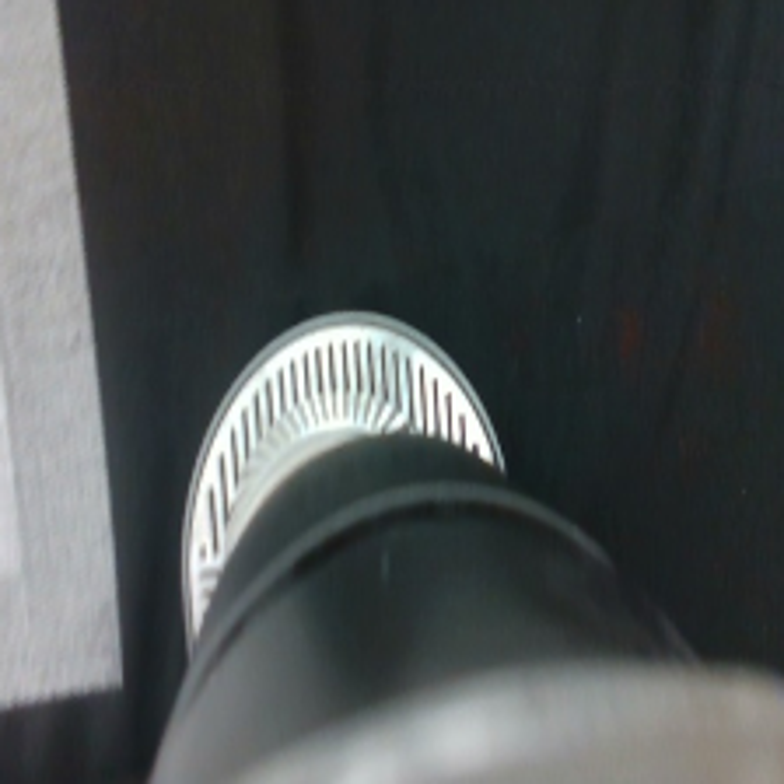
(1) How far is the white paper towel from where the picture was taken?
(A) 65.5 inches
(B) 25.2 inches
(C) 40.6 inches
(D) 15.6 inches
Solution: D
